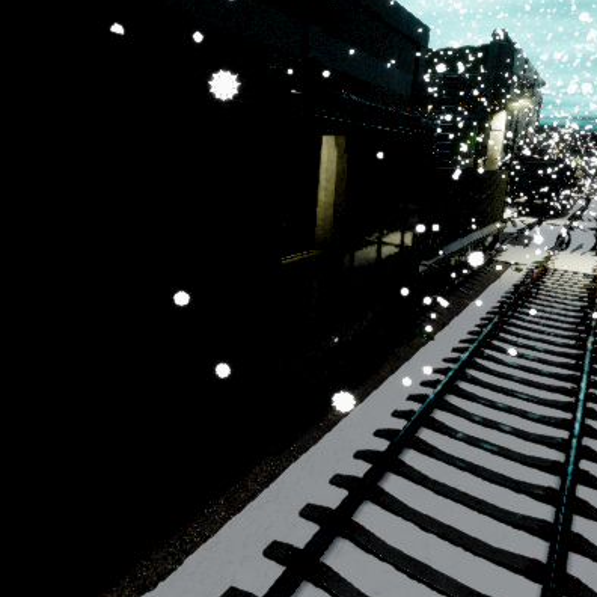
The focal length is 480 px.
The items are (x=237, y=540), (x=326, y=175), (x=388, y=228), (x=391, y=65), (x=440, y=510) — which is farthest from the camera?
(x=391, y=65)

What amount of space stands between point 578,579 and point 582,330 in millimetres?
9763

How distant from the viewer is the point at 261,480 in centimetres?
689

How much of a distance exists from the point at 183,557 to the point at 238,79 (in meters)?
11.5

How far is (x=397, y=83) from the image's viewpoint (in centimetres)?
2246

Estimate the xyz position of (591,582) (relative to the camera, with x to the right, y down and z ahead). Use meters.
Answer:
(3.02, 2.93, 5.81)

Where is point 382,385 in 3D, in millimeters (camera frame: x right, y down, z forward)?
(1609, 1661, 10139)

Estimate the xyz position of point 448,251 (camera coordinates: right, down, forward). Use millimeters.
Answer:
(4675, -1615, 15913)

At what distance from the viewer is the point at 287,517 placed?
6.17m

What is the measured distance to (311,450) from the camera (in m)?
7.75

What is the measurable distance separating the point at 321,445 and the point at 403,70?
67.1 feet

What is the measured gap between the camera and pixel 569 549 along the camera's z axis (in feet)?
20.4

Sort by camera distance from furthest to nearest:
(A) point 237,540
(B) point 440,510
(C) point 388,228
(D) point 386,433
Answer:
1. (C) point 388,228
2. (D) point 386,433
3. (B) point 440,510
4. (A) point 237,540

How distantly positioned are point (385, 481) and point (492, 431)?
260 cm

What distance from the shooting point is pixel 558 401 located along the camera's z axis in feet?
31.9

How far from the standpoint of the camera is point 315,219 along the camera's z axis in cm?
1358

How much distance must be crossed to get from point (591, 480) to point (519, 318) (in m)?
7.83

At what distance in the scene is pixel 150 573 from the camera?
5242 millimetres

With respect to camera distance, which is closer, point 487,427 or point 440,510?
point 440,510

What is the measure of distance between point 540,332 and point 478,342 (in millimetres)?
2988

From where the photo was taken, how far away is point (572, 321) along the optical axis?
48.7ft

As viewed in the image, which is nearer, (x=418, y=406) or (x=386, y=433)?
(x=386, y=433)

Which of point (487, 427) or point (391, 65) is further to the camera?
point (391, 65)
